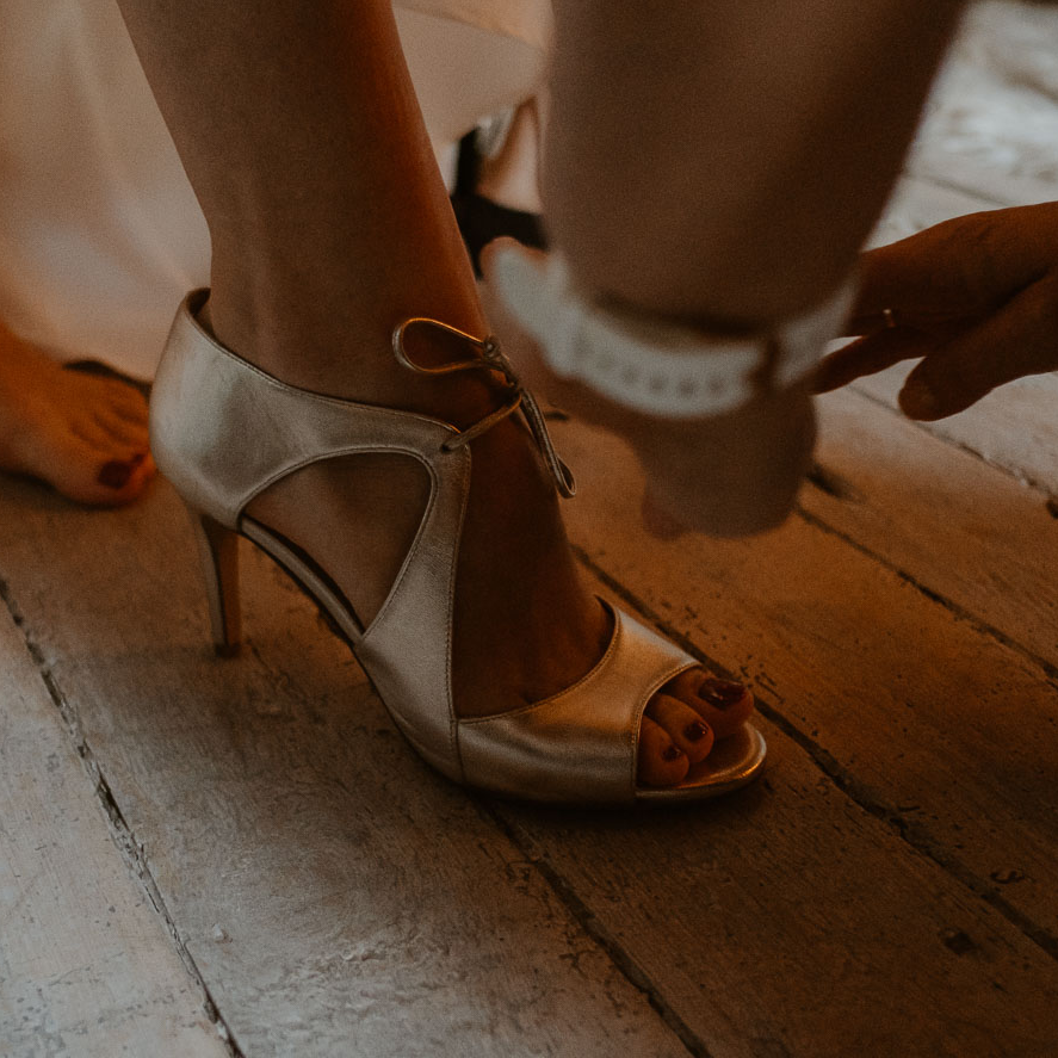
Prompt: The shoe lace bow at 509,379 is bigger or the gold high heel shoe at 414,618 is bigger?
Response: The gold high heel shoe.

